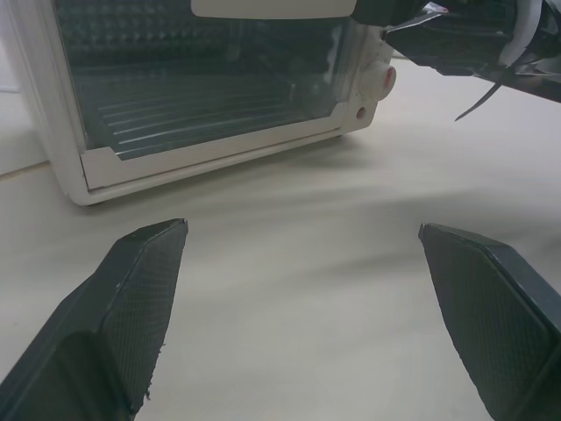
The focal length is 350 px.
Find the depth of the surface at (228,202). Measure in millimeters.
278 mm from the camera.

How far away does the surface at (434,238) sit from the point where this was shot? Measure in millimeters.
Maybe 95 mm.

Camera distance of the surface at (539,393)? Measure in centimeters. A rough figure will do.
6 cm from the camera.

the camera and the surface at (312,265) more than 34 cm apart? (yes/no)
No

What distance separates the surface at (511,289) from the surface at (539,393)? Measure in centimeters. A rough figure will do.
Straight line: 2 cm.

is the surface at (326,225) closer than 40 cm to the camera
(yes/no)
Yes

